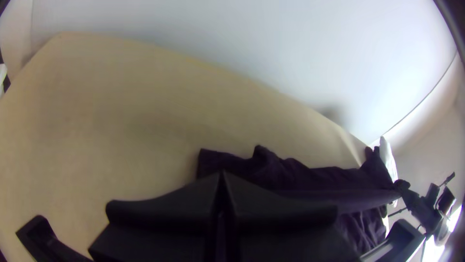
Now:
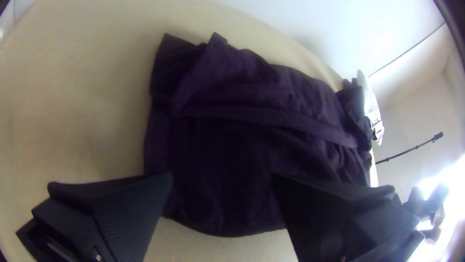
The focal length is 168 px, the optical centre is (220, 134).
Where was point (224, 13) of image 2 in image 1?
[262, 97]
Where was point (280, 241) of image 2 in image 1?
out of view
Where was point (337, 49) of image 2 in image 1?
[361, 112]
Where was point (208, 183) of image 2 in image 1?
out of view
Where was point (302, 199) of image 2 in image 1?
on the gripper
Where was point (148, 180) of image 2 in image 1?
on the gripper
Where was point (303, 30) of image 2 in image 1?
[332, 98]
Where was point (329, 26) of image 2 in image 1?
[356, 92]
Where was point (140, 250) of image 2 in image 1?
on the gripper
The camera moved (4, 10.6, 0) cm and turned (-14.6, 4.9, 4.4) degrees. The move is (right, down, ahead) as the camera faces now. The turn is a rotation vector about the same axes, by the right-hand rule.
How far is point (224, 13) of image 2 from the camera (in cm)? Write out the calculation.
In image 1: (262, 97)
Lens distortion: too large to triangulate
Depth by eye: about 29.4 cm
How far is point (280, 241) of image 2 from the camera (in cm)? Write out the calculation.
In image 1: out of view, so can't triangulate
Depth by eye: about 17.0 cm
